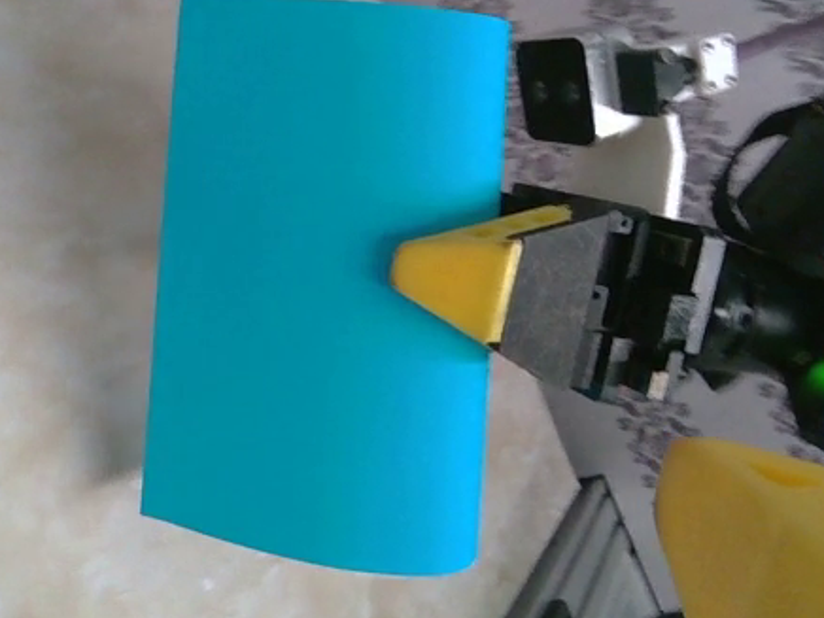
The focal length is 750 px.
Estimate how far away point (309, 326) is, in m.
0.251
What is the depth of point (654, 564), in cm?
72.8
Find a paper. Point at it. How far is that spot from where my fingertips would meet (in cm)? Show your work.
Where the fingertips would meet: at (317, 472), depth ≈ 9.4 cm
Paper: at (316, 310), depth ≈ 25.0 cm
Ahead = object depth - fingertip depth = 25.0 - 9.4 = 15.6 cm
Right of the fingertips ≈ 0.1 cm
Down from the fingertips ≈ 0.3 cm
Straight-line distance = √(ahead² + right² + down²) = √(15.6² + 0.1² + 0.3²) = 15.6 cm
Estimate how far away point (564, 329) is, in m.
0.235
